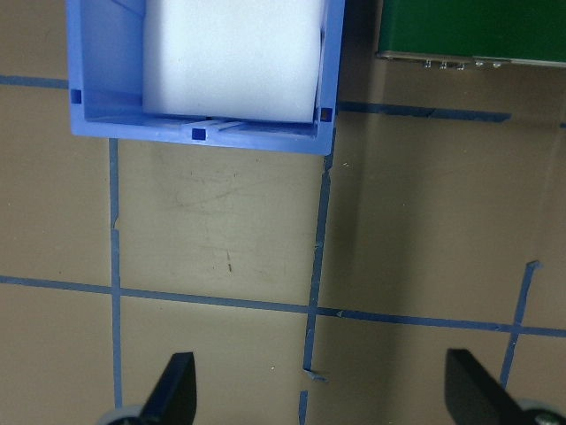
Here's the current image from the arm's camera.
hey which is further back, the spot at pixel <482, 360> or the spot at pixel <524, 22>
spot at pixel <482, 360>
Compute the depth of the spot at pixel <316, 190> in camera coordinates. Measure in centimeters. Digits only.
45.1
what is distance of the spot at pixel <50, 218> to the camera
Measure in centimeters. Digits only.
48.0
